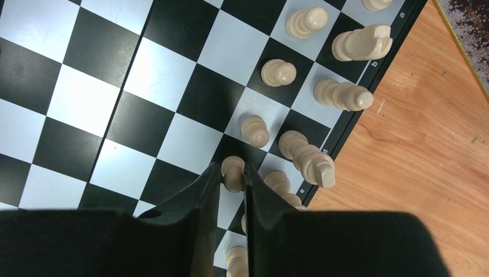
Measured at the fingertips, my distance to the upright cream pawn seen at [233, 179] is 1.0 cm.
